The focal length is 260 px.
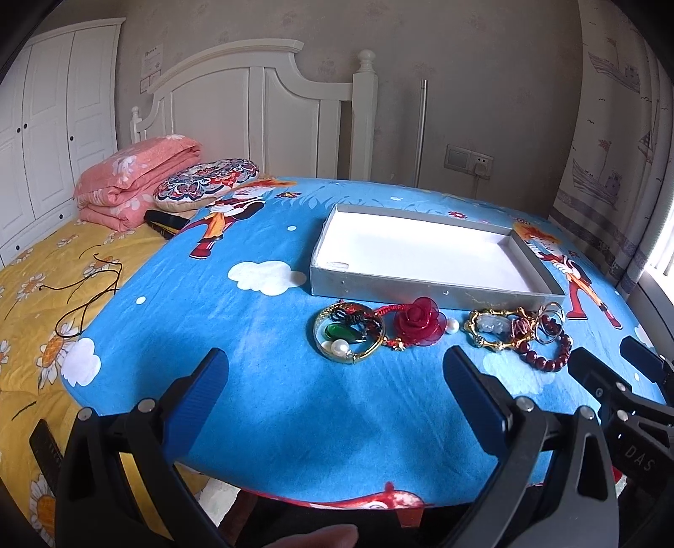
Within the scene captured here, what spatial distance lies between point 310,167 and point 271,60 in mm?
492

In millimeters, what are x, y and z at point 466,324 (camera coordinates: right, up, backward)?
(120, -43, -216)

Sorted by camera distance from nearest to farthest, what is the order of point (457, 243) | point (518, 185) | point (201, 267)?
point (201, 267) → point (457, 243) → point (518, 185)

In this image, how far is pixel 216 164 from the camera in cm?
80.6

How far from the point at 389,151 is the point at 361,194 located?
0.47 m

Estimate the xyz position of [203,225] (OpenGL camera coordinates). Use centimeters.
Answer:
(-21.5, 8.5, -37.6)

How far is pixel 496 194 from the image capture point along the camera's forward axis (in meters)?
0.78

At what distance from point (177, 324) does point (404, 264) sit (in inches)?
9.99

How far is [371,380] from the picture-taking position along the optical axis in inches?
7.03

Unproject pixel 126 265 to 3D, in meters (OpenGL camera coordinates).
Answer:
(-0.594, 0.034, -0.560)

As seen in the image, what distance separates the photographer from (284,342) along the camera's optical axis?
0.20 m

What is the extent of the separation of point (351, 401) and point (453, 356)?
0.09m

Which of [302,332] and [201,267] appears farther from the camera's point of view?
[201,267]

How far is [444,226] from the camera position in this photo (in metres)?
0.36

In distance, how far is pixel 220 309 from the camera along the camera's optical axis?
0.23 m

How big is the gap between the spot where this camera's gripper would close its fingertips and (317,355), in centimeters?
7.2

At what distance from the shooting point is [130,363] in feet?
0.54

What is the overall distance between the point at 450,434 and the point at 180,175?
0.92m

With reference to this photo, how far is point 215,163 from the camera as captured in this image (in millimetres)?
813

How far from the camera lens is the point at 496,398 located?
0.07 metres

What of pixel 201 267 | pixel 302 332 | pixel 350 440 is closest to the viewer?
pixel 350 440

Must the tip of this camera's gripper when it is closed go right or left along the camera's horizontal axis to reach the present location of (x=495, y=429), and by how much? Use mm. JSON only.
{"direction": "right", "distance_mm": 50}

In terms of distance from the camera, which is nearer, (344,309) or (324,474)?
(324,474)

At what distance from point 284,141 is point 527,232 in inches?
34.71

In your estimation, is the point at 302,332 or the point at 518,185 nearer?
the point at 302,332

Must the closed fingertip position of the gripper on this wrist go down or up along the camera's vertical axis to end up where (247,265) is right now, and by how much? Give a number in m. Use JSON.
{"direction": "up", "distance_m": 0.049}

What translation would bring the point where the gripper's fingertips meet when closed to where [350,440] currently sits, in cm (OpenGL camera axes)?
(0.9, -6.8, -1.0)
